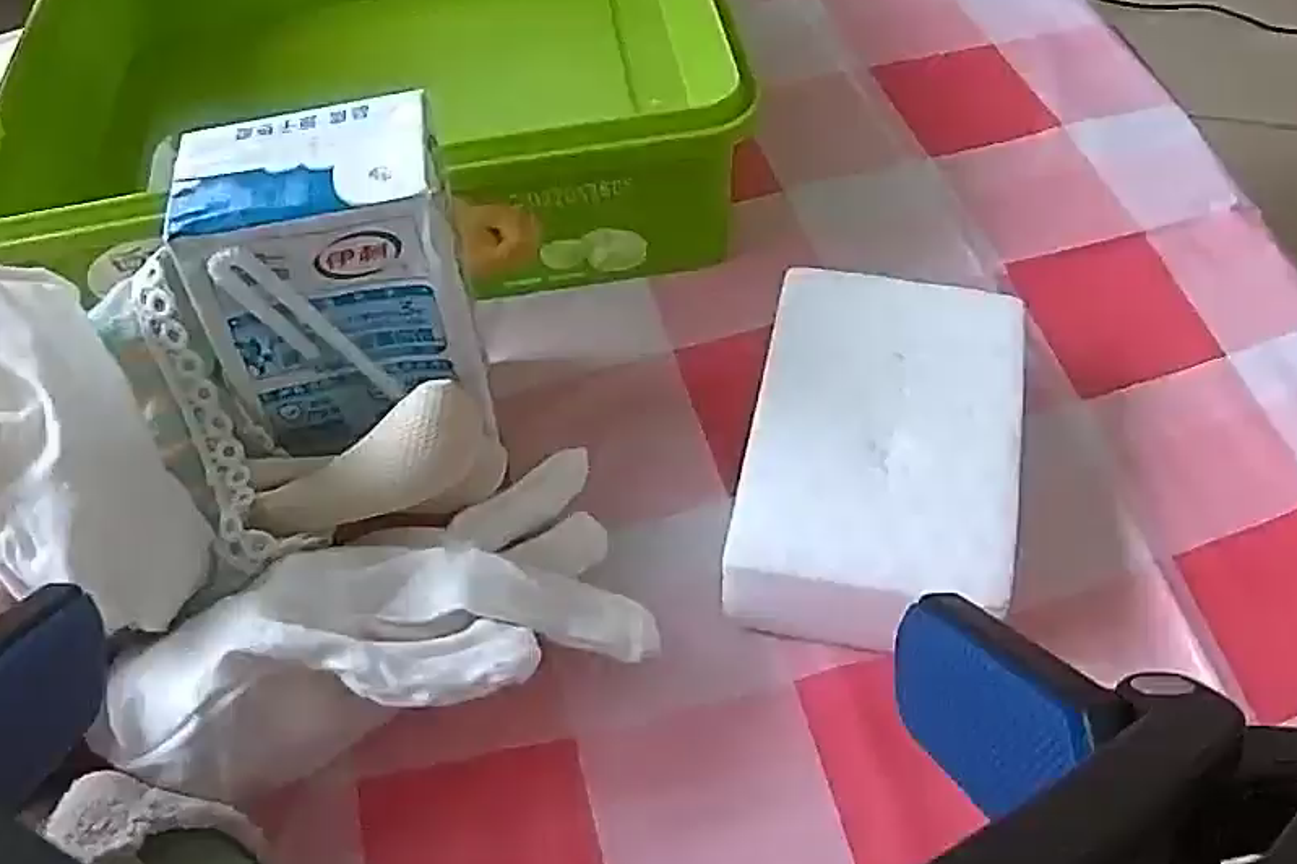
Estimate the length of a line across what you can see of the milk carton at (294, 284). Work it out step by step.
Real span ≈ 6.4 cm
Opposite edges: (194, 308), (457, 247)
Span in pixels = √((457 − 194)² + (308 − 247)²) = 270 px
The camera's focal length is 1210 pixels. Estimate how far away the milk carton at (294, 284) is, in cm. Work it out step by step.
Depth = focal length × real span ÷ span in pixels = 1210 × 6.4 ÷ 270 = 28.7 cm
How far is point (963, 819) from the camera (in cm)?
24.7
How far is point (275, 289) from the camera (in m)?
0.279
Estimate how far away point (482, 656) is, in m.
0.251
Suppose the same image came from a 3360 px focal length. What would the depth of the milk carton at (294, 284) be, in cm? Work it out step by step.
Depth = focal length × real span ÷ span in pixels = 3360 × 6.4 ÷ 270 = 79.6 cm
